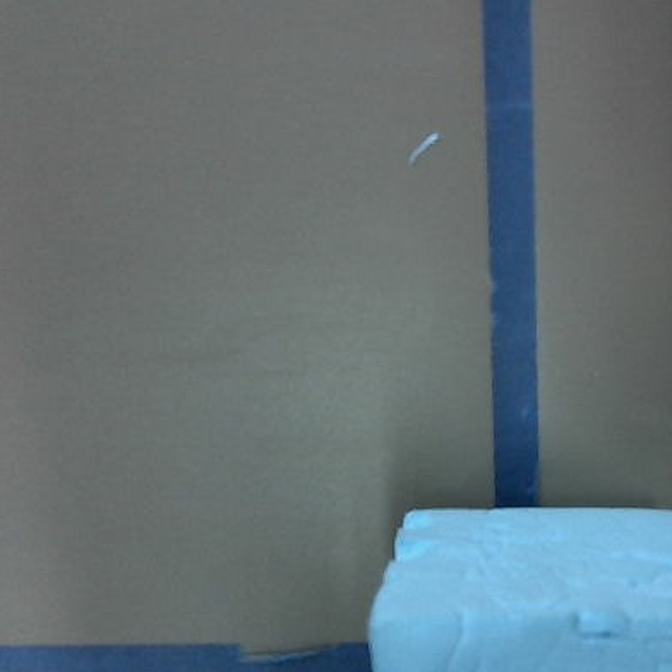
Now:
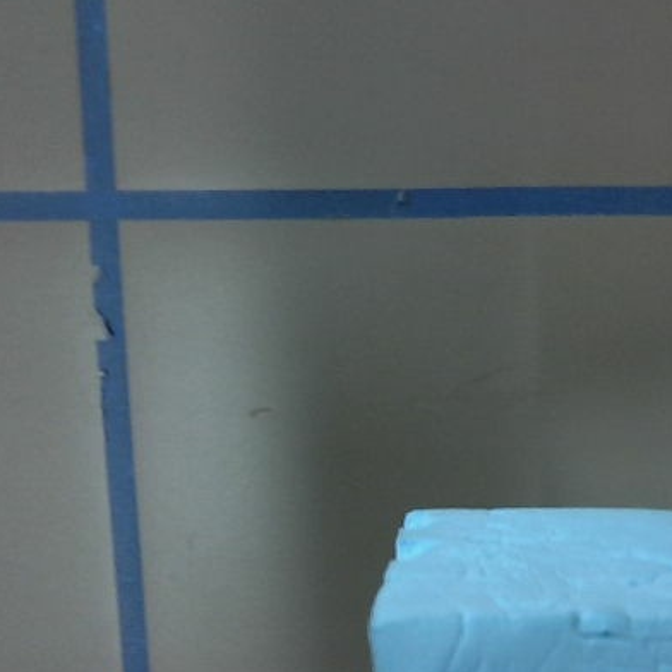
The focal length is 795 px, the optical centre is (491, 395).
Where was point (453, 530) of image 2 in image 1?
moved
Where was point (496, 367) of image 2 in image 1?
out of view
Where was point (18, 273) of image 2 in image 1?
out of view
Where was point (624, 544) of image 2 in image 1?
moved
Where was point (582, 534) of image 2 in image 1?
moved
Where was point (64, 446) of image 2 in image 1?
out of view
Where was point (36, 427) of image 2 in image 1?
out of view
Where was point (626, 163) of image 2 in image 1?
out of view
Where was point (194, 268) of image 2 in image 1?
out of view
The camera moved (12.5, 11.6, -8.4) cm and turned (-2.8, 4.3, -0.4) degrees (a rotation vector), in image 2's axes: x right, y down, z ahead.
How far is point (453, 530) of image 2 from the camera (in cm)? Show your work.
In image 1: it moved, so can't triangulate
Depth by eye ≈ 15.2 cm
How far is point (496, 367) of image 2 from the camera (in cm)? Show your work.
In image 1: out of view, so can't triangulate
Depth by eye ≈ 28.6 cm
